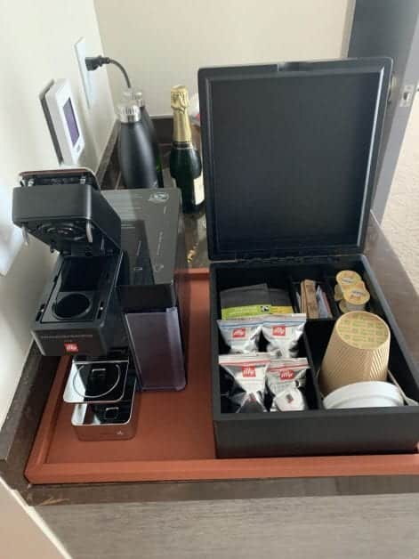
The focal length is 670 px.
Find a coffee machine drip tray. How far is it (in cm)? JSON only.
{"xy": [96, 382], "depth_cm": 94.4}
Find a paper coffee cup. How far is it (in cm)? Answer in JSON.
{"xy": [355, 352], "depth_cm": 84.8}
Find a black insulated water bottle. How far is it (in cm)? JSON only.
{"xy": [135, 149], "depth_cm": 120.8}
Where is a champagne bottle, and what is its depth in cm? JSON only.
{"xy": [185, 155], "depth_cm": 123.7}
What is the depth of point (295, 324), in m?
0.932
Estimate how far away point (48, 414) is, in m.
0.929
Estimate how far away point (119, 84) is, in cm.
147.5
